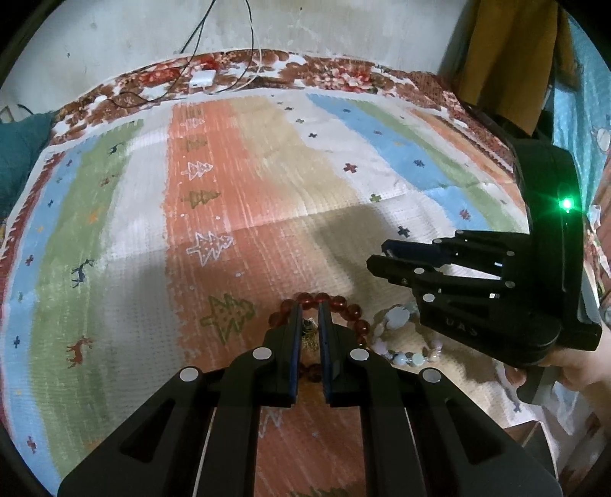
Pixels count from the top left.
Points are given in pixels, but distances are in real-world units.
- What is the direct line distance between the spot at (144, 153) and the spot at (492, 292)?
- 42.8cm
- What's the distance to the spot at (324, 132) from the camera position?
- 36.2cm
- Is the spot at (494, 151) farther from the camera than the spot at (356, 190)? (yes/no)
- Yes
